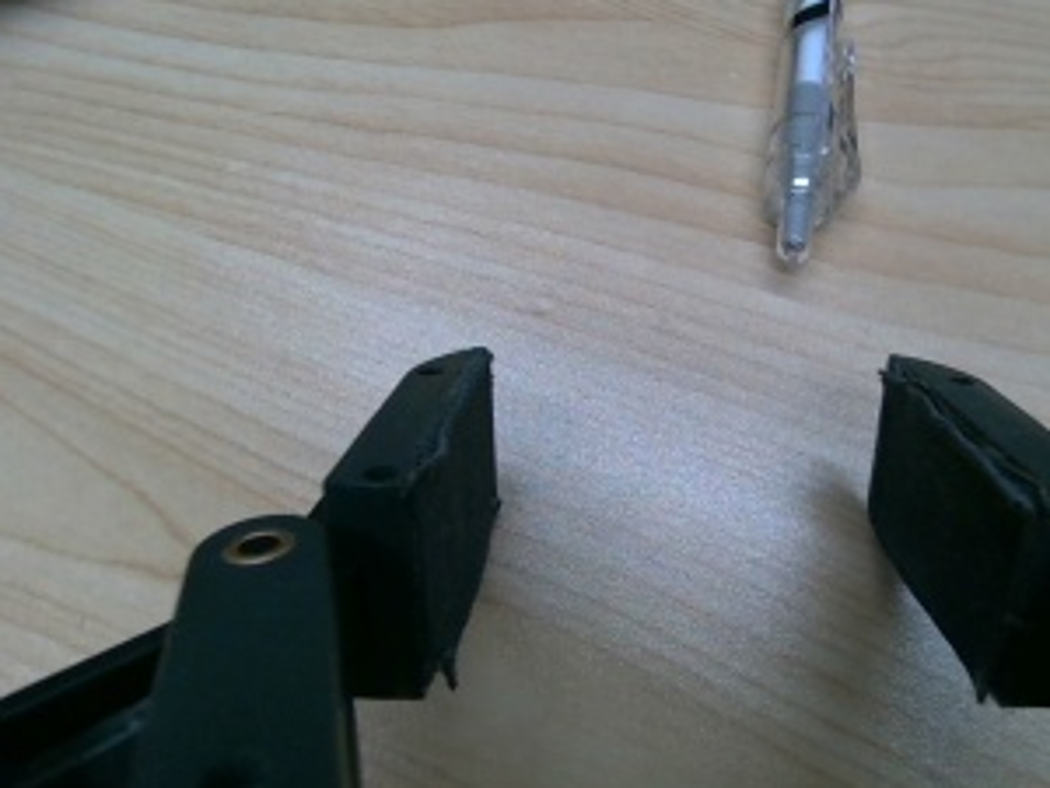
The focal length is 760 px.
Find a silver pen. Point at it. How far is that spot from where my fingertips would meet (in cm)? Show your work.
Where the fingertips would meet: pixel (681, 429), depth: about 11.2 cm
Silver pen: pixel (810, 145), depth: about 13.2 cm
Forward = object depth - fingertip depth = 13.2 - 11.2 = 2.0 cm
Right of the fingertips: about 2.4 cm
Down from the fingertips: about -4.8 cm
Distance = sqrt(forward^2 + right^2 + down^2) = sqrt(2.0^2 + 2.4^2 + (-4.8)^2) = 5.7 cm
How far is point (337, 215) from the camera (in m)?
0.133
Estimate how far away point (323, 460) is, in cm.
11.0
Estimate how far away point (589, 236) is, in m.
0.132
